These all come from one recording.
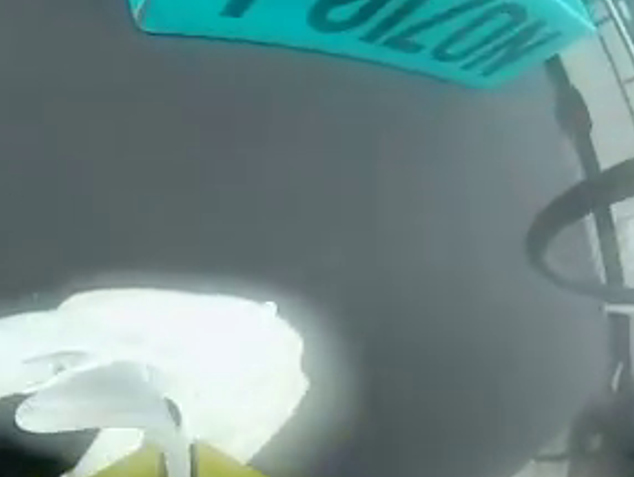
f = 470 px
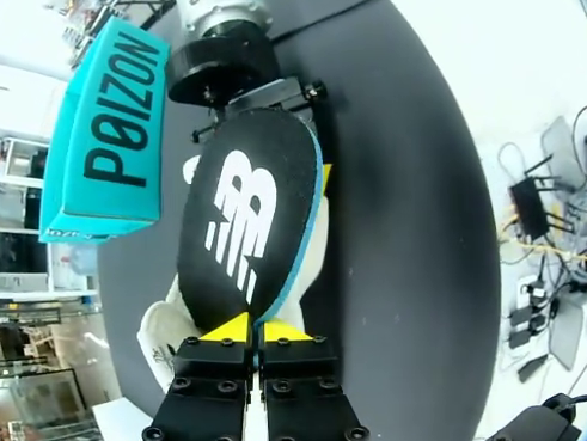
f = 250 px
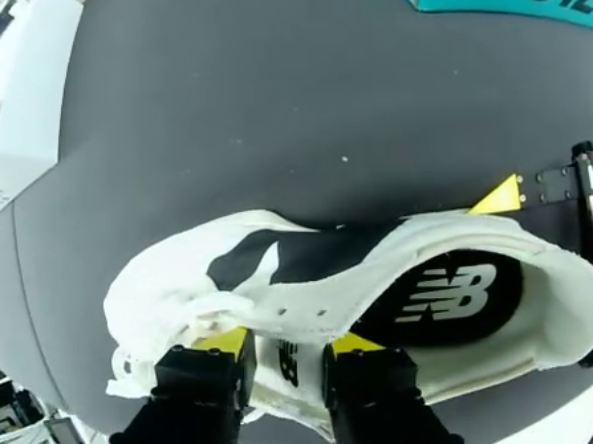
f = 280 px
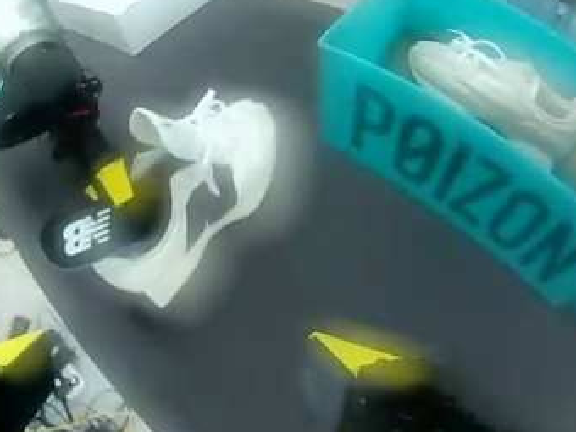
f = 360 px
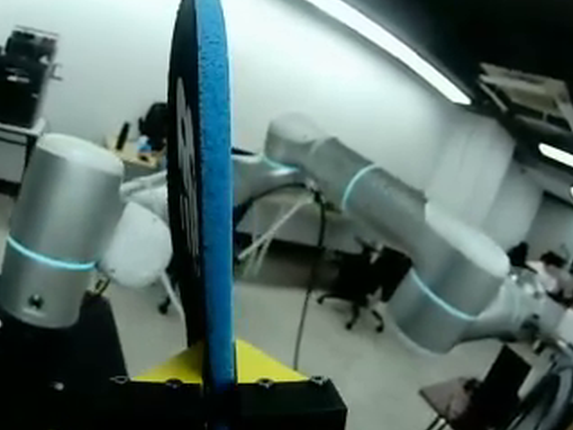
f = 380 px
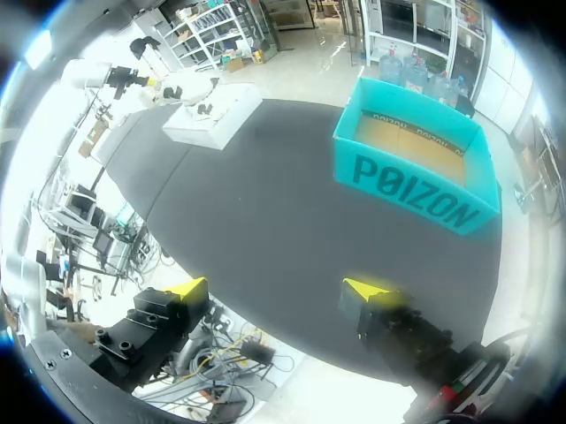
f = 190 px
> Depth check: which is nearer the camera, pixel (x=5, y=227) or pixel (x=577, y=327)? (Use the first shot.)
pixel (x=5, y=227)
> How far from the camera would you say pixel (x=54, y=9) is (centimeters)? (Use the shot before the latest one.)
~214.6cm
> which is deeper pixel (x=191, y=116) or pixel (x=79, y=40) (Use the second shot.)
pixel (x=79, y=40)
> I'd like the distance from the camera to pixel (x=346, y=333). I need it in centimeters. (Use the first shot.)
~30.6cm
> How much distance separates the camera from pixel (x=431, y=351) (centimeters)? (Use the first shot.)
~35.2cm
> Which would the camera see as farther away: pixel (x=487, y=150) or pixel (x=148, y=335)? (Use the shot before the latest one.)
pixel (x=487, y=150)
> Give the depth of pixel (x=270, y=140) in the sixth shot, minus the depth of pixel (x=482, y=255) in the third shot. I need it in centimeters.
44.1cm
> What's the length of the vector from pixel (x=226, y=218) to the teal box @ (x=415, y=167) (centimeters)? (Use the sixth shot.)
~46.7cm
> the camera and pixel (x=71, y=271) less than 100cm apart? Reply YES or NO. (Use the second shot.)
NO
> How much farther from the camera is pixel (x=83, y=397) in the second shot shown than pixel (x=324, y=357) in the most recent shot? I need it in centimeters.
229.7cm
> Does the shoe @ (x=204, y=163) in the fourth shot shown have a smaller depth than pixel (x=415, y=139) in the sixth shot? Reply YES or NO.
YES
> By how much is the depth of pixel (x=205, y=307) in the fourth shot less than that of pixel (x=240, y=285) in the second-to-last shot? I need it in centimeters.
262.1cm
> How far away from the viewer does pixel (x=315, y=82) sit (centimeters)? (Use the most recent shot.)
~189.7cm
